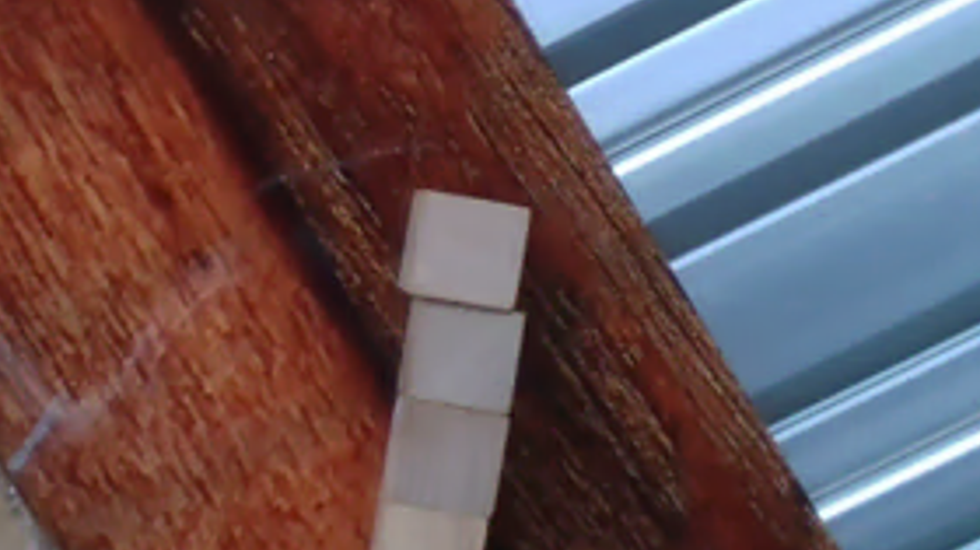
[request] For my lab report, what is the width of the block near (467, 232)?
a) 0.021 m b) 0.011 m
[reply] a
